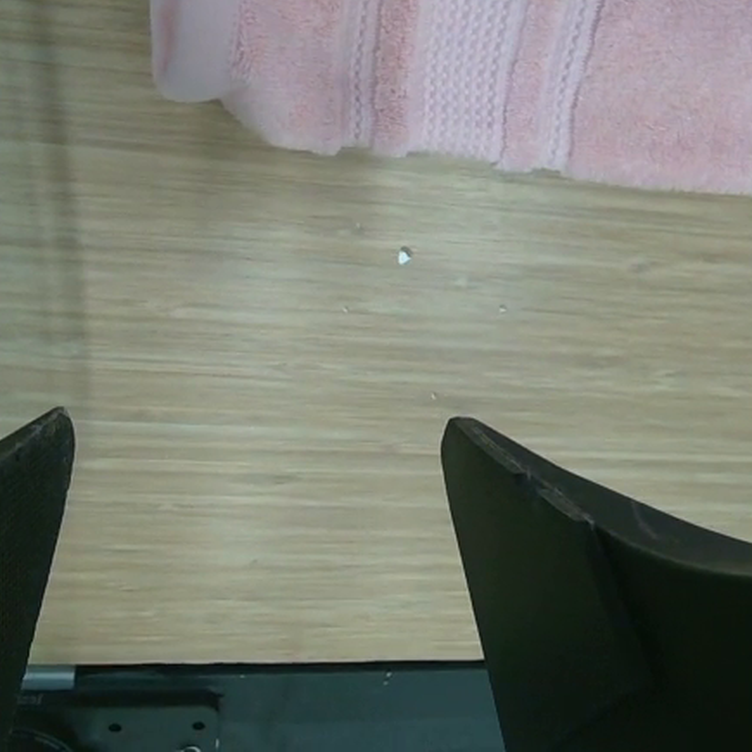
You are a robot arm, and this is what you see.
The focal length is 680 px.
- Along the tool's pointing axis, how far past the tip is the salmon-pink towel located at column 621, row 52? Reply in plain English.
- To be level with the salmon-pink towel located at column 621, row 52, the gripper must still advance 12 centimeters.
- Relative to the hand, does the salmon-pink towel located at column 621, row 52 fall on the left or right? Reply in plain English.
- Compared with the jaws, the salmon-pink towel located at column 621, row 52 is off to the right.
